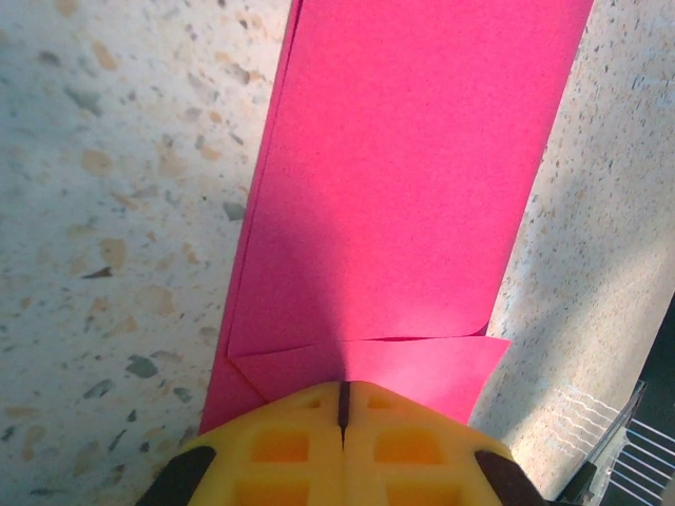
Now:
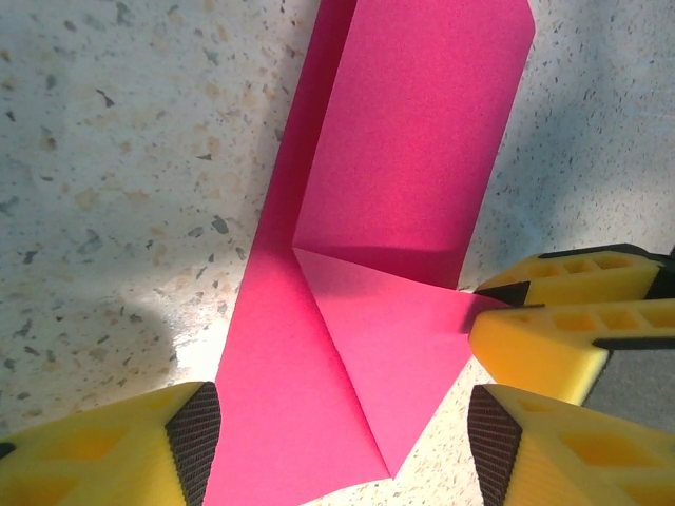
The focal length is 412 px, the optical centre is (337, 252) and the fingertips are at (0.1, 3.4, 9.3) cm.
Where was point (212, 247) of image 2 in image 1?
[132, 400]
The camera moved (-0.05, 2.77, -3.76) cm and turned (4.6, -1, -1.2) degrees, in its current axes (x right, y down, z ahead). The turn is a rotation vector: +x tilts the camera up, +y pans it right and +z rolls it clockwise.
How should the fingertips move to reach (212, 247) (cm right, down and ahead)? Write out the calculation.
Same point in image 1: (132, 400)
Lens distortion: small
Corrected for the turn = (132, 400) rotated by (-4.6, 1, 1.2) degrees = (131, 433)
Disparity in y = 433 − 247 = 186 px
Pixels from centre = 433 − 252 = 181 px
Depth = (focal length × move down − pixels from centre × move ahead) ÷ disparity = (412 × 2.77 − 181 × (-3.76)) ÷ 186 = (1141.24 − (-680.56)) ÷ 186 = 1821.8 ÷ 186 = 9.8 cm
Right of the camera = (x − centre x) × depth ÷ focal length = (212 − 337) × 9.8 ÷ 412 = -3.0 cm
Down from the camera = (y − centre y) × depth ÷ focal length = (247 − 252) × 9.8 ÷ 412 = -0.1 cm
Offset = (right, down, depth) − fingertips = (-3.0, -0.1, 9.8) − (0.1, 3.4, 9.3) = (-3.1, -3.5, 0.5) cm
Between the fingers? no
